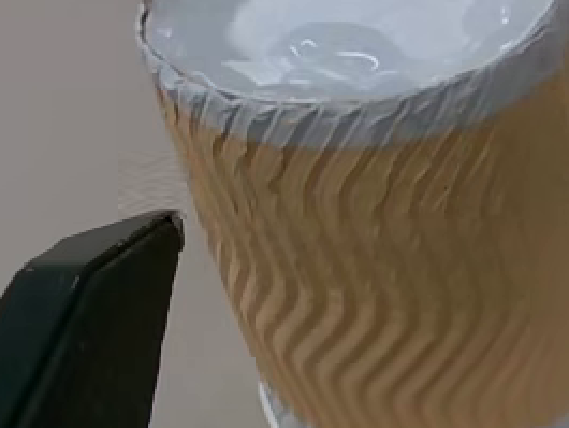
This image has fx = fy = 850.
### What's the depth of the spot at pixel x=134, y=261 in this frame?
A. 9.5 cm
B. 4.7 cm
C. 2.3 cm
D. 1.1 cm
A

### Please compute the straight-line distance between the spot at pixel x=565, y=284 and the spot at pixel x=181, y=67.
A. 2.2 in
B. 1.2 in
A

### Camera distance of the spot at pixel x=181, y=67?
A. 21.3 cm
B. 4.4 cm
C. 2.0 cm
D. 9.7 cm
D

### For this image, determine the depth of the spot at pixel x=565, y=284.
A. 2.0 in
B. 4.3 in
B

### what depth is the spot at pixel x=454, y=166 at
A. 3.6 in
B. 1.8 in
A

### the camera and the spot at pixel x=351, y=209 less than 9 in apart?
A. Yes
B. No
A

